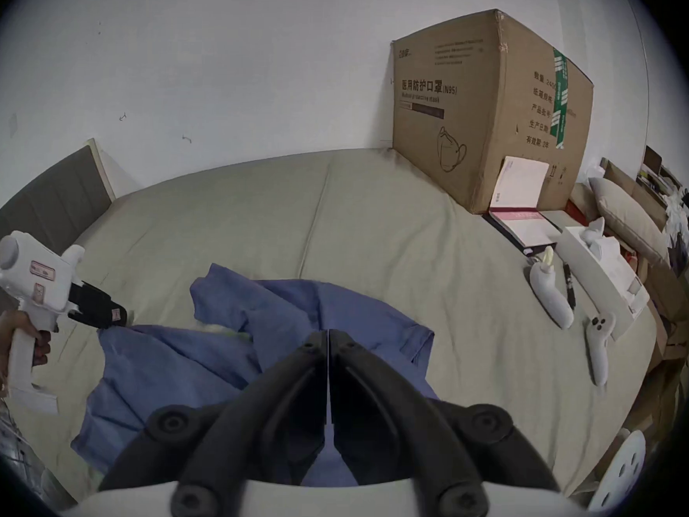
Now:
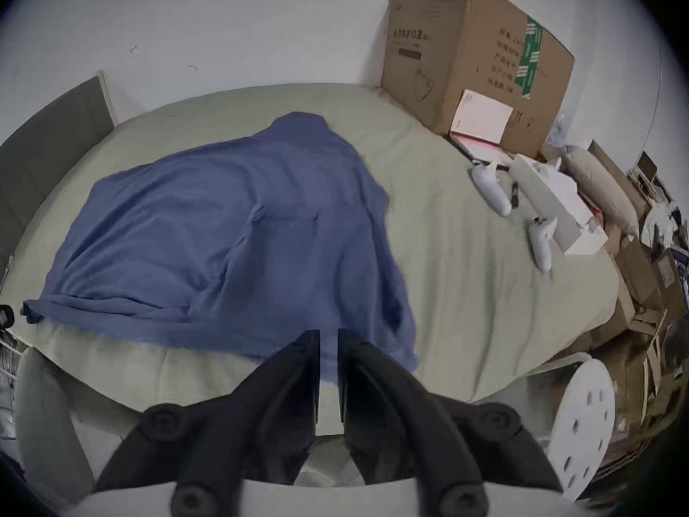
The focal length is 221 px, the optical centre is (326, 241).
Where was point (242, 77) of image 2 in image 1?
[240, 149]
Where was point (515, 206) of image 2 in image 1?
[574, 307]
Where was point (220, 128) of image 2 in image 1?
[218, 238]
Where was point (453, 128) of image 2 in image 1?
[493, 204]
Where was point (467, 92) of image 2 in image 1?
[508, 159]
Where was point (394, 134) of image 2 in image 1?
[435, 232]
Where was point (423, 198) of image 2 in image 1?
[490, 348]
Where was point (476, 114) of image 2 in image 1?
[515, 181]
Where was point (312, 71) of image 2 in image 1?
[317, 139]
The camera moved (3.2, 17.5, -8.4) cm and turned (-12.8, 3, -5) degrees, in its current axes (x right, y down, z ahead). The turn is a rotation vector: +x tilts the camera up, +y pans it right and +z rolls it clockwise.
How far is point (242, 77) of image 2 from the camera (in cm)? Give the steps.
Same point in image 1: (240, 149)
Lens distortion: too large to triangulate
Depth by eye ≈ 81.6 cm
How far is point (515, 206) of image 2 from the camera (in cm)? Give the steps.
Same point in image 1: (574, 307)
Lens distortion: too large to triangulate
Depth by eye ≈ 34.9 cm
